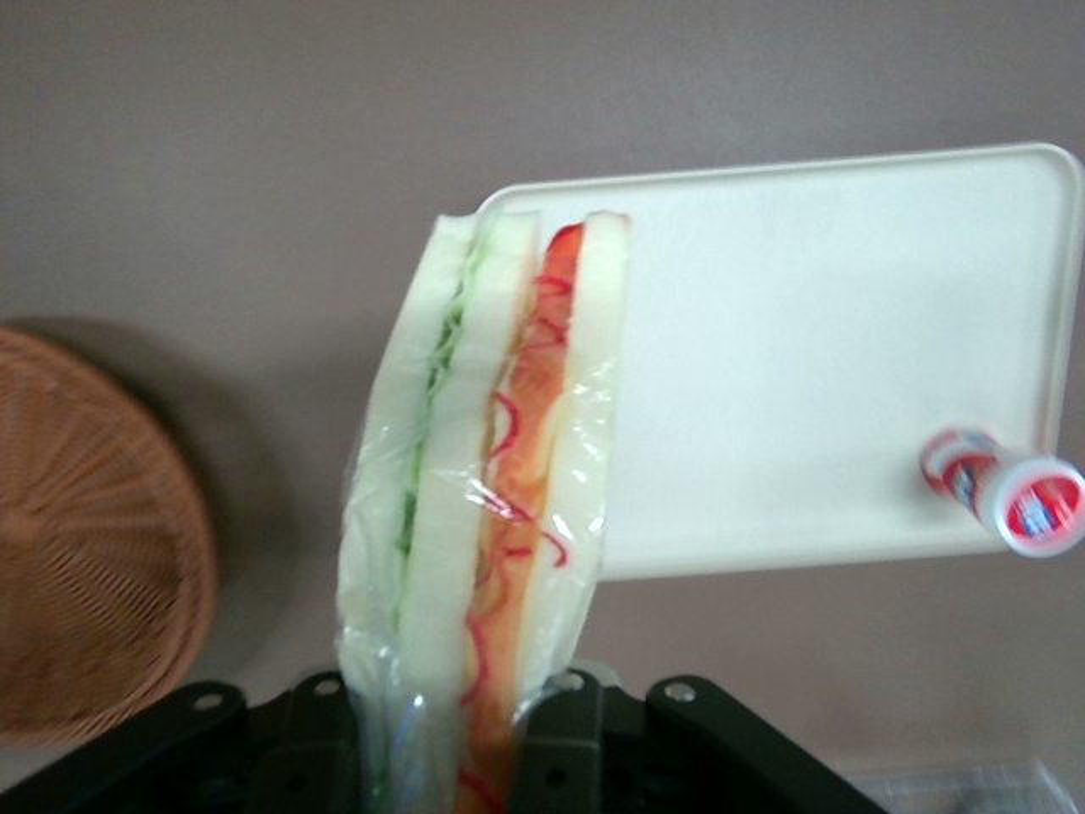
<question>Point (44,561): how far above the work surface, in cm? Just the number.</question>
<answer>1.8</answer>
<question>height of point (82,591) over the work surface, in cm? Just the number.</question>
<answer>1.8</answer>
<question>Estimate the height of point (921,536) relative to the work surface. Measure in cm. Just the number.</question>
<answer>0.0</answer>
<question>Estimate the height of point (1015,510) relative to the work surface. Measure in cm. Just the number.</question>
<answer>8.3</answer>
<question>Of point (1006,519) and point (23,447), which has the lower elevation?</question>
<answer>point (23,447)</answer>
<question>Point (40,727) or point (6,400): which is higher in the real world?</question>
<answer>point (40,727)</answer>
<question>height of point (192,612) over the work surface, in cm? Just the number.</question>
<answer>5.3</answer>
